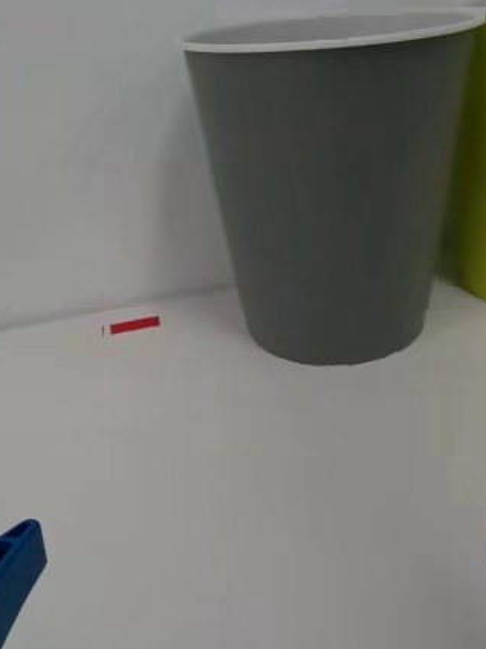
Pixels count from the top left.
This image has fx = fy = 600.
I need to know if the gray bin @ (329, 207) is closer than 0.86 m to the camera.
yes
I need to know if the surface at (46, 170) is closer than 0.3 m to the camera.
no
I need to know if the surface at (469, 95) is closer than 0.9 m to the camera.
yes
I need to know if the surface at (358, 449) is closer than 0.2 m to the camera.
no
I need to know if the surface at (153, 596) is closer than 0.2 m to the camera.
no
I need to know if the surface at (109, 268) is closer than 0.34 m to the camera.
no
